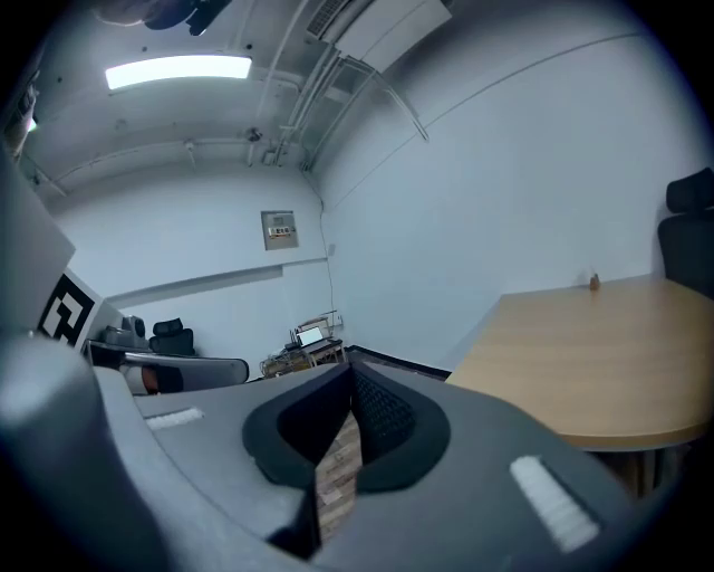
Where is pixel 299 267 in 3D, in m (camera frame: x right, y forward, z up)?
(-0.720, 2.252, 0.187)

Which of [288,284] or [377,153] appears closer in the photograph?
[377,153]

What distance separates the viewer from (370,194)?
164.5 cm

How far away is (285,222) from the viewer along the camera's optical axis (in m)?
2.162

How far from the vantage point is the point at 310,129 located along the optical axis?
179.0 centimetres

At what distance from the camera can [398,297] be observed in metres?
1.604

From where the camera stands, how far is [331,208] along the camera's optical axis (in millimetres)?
2257

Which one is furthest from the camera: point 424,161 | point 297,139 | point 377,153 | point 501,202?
point 297,139

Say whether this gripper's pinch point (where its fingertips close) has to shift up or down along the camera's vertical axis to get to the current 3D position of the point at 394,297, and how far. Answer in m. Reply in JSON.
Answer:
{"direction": "down", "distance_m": 0.112}

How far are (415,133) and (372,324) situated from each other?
2000 mm

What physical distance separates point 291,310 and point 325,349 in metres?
0.753

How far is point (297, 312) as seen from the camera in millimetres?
2184

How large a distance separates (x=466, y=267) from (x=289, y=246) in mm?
2024

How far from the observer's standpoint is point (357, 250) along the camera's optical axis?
1979mm

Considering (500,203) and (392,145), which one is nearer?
(500,203)

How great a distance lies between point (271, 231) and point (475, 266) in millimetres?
2242

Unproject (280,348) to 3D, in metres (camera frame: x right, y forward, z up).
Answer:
(-0.939, 2.038, -0.879)

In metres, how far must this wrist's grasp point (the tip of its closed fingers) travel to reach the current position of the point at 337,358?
2.282

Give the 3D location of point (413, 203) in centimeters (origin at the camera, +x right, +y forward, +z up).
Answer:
(51.4, 129.9, 64.9)

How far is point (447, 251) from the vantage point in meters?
1.152

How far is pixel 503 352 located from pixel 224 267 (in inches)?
93.25

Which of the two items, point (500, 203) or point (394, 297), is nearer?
point (500, 203)

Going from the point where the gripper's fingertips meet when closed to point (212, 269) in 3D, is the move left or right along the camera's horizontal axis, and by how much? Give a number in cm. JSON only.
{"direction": "left", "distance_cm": 158.9}

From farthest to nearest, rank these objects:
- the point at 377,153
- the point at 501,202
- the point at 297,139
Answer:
the point at 297,139 → the point at 377,153 → the point at 501,202

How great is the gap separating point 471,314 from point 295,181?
2761 millimetres

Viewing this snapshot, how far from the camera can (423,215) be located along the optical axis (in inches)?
49.26

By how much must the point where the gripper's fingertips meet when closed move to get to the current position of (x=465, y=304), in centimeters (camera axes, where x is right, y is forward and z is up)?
(84.1, 99.0, -11.8)
